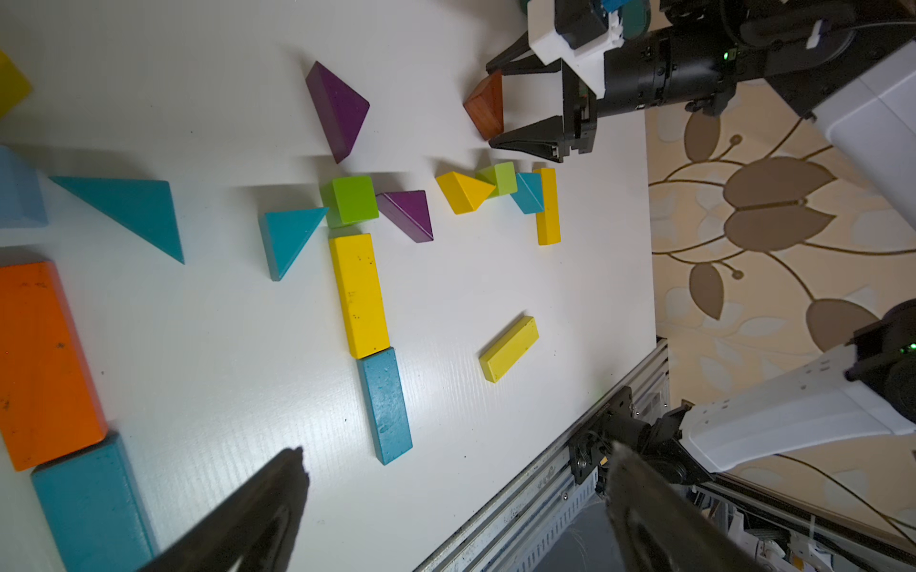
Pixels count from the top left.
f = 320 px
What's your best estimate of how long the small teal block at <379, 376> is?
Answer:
The overall length of the small teal block at <379, 376> works out to 8.8 centimetres.
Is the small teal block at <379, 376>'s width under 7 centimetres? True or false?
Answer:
true
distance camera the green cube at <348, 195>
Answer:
The camera is separated from the green cube at <348, 195> by 22.7 centimetres.
